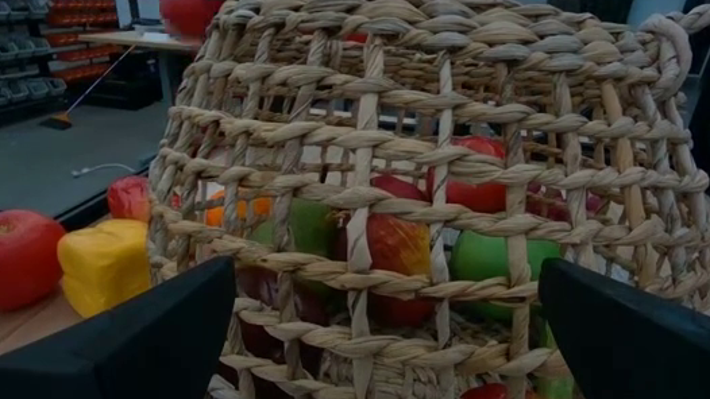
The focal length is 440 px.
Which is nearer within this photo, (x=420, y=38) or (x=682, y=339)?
(x=682, y=339)

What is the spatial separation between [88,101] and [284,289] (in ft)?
15.65

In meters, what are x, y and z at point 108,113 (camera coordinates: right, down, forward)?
(-2.254, -0.783, 3.990)

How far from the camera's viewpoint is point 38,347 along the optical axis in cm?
6.0

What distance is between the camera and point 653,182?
0.18 meters

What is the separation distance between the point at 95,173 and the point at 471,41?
317.3 cm

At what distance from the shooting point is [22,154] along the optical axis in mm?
3063

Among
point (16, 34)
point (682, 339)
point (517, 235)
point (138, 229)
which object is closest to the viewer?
point (682, 339)

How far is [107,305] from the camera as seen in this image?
309mm

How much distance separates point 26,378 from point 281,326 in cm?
12.3

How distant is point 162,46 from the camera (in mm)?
2562

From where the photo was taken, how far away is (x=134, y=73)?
4.01 metres

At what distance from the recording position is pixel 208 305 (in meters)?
0.09

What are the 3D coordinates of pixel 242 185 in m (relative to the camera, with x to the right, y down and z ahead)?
(-0.046, -0.006, 0.177)

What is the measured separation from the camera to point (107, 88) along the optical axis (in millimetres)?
4019

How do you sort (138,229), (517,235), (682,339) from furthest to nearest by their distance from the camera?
(138,229), (517,235), (682,339)

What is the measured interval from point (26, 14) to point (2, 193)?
2067mm

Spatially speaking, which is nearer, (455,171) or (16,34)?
(455,171)

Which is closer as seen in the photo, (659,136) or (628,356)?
(628,356)

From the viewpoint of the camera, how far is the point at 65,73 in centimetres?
394.7

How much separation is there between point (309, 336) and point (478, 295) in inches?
2.49

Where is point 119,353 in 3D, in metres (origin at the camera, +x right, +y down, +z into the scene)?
(-0.033, 0.022, 0.061)

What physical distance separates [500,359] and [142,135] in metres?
3.83
